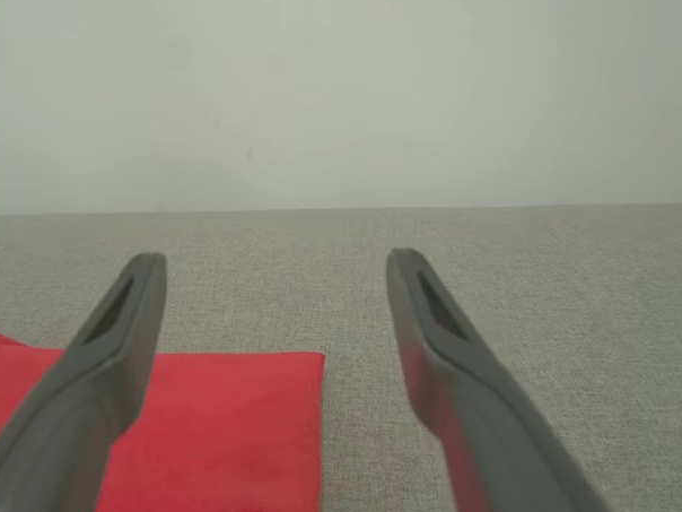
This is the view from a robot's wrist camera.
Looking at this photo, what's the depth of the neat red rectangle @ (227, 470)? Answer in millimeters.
About 220 mm.
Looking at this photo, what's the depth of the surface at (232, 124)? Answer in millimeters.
About 613 mm.
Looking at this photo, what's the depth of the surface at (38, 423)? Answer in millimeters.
About 67 mm.
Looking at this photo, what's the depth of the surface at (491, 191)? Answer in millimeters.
About 641 mm.
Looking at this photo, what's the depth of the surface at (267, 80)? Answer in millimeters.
About 590 mm.
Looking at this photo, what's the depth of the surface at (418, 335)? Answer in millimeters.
About 91 mm.
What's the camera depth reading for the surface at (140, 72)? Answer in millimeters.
About 589 mm.
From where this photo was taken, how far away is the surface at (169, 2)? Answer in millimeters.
About 555 mm.
